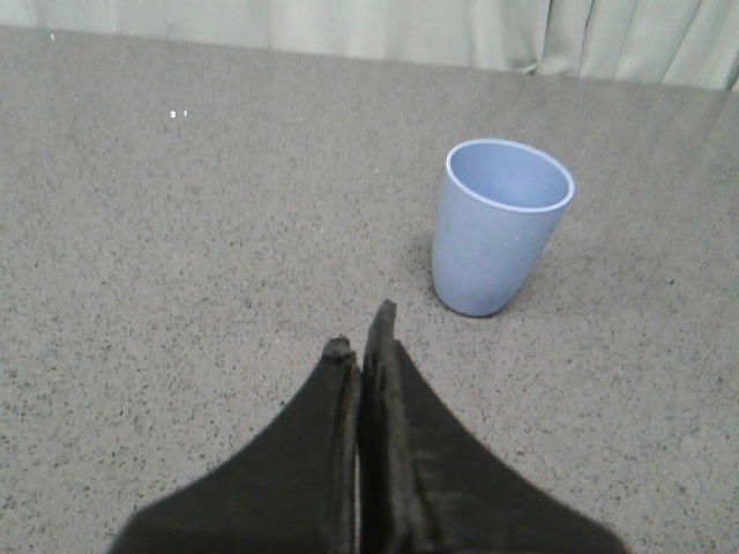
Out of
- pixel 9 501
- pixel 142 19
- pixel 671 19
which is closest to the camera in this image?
pixel 9 501

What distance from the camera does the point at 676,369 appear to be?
1.251ft

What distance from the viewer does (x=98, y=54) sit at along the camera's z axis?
24.95 inches

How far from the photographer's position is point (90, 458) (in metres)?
0.290

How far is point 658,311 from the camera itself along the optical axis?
0.423 m

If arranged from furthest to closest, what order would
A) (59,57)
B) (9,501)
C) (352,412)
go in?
1. (59,57)
2. (9,501)
3. (352,412)

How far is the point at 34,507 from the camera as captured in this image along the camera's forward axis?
27.0 centimetres

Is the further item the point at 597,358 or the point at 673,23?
the point at 673,23

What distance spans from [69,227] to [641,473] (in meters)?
0.410

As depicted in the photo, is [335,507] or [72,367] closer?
[335,507]

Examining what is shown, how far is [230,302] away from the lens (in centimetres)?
38.0

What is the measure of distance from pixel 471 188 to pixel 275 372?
7.01 inches

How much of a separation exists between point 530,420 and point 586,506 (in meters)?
0.053

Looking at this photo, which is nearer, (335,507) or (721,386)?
(335,507)

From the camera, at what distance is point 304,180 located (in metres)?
0.499

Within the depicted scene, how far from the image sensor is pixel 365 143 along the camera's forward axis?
1.833ft

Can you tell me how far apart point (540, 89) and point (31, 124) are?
1.831 ft

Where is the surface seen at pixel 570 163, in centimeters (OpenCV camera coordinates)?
(20.3, -8.9, 57.5)

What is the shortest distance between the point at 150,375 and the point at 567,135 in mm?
489

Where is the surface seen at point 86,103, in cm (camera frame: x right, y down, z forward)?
(-27.6, -14.4, 55.4)

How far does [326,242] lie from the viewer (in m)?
0.438

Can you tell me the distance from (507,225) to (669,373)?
16.1cm

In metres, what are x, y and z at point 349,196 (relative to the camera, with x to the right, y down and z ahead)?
(-0.018, -0.047, 0.487)
